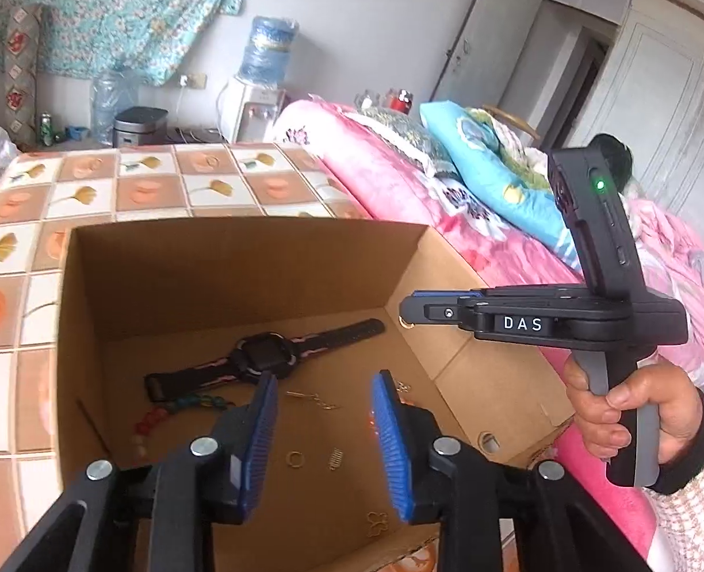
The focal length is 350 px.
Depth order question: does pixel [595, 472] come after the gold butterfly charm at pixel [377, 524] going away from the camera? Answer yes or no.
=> Yes.
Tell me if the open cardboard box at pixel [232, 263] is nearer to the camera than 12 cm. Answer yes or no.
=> No.
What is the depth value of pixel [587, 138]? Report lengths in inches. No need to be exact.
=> Around 83 in.
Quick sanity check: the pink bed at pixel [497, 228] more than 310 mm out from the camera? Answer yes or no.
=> Yes.
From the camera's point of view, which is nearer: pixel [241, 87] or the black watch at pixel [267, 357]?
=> The black watch at pixel [267, 357].
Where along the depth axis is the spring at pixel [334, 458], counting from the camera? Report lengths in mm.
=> Around 241 mm.
